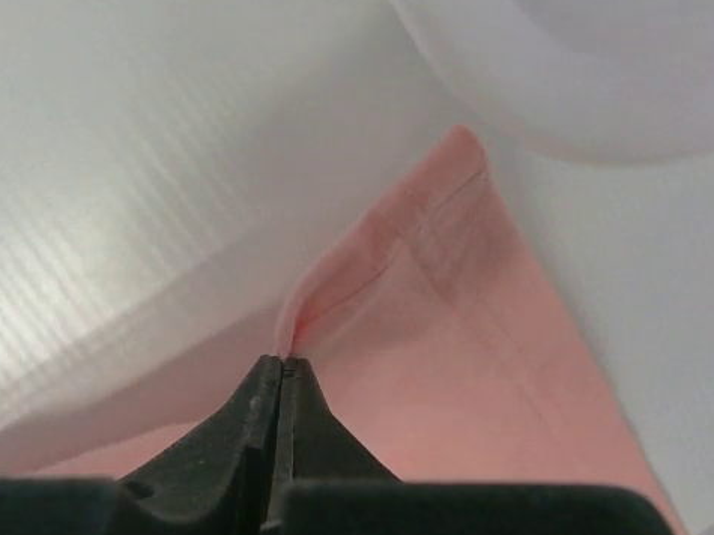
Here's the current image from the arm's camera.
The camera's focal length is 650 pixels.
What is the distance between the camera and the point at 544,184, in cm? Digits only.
20.5
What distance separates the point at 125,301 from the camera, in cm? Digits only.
18.6
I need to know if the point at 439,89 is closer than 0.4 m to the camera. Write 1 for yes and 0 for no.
1
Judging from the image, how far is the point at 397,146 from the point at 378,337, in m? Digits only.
0.058
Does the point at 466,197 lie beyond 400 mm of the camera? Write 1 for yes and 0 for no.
0
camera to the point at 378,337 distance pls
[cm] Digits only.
20.1
